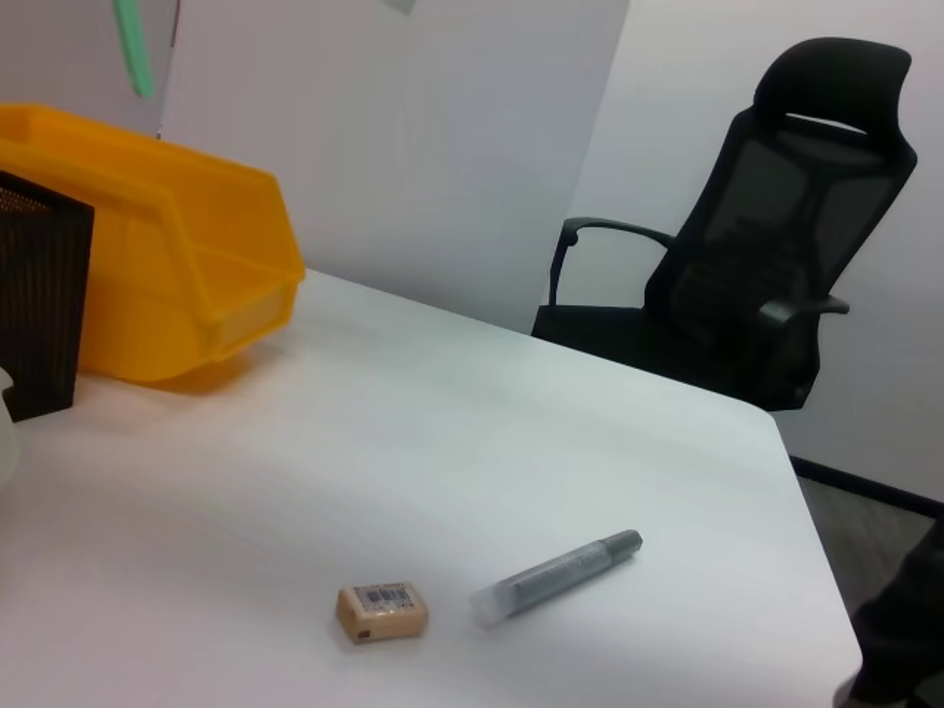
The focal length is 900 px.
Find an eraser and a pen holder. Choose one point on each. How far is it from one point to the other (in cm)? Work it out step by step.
Eraser: at (385, 611), depth ≈ 35.3 cm
Pen holder: at (36, 294), depth ≈ 43.4 cm
Offset across the image ≈ 21.7 cm
Depth offset = 43.4 - 35.3 = 8.1 cm
Total distance = √(offset across the image² + depth offset²) = √(21.7² + 8.1²) = 23.2 cm
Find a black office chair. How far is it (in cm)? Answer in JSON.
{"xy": [752, 266], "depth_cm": 218.7}
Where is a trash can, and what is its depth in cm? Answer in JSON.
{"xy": [177, 280], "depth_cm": 49.0}
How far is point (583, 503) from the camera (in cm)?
52.7
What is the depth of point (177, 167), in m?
0.607
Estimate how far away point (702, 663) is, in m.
0.403
